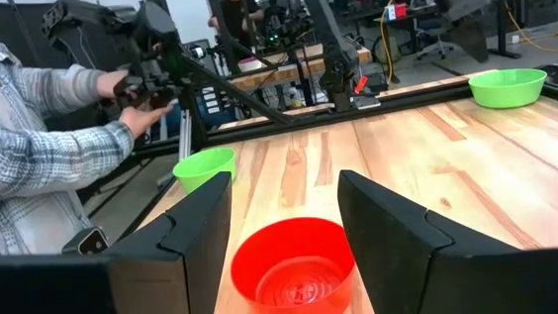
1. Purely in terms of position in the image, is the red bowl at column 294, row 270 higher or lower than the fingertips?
Lower.
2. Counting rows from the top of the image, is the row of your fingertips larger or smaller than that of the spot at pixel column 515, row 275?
Smaller.
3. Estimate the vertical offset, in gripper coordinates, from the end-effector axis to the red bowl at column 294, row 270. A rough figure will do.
0.20 metres down.
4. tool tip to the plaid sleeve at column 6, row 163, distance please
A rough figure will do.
0.44 metres.
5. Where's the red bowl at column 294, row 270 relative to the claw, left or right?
Right.
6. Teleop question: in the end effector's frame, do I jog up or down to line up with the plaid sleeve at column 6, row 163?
Down.
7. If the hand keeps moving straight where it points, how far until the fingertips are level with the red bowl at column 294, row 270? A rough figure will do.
0.18 metres.
